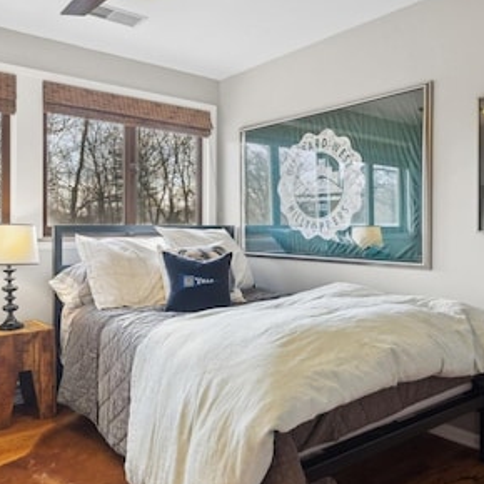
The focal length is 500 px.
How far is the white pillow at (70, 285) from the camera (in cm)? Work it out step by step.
Edge pixels: (67, 266), (78, 307)
Physical size ≈ 26.2 cm
Size in pixels = sqrt((78 - 67)^2 + (307 - 266)^2) = 42 px
Depth = focal length * physical size / size in pixels = 500 * 26.2 / 42 = 311.9 cm
